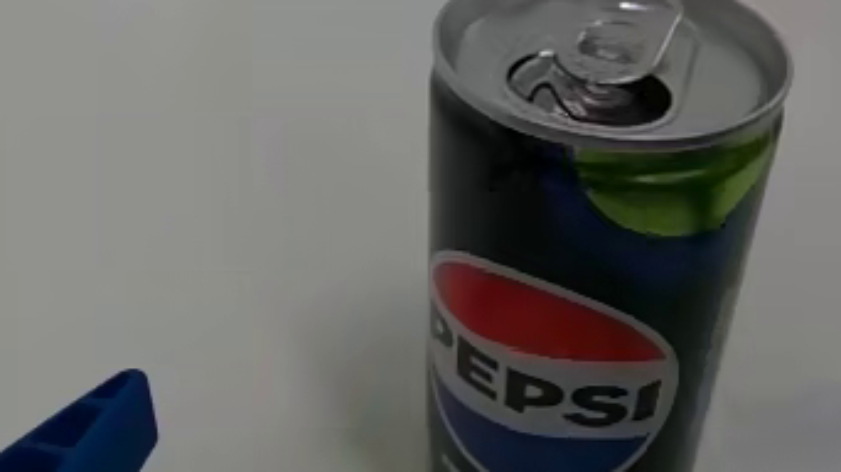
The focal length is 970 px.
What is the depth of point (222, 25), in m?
0.354
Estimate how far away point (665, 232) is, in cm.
12.9
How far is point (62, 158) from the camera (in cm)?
28.0
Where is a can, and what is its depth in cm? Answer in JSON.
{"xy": [596, 188], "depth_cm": 12.5}
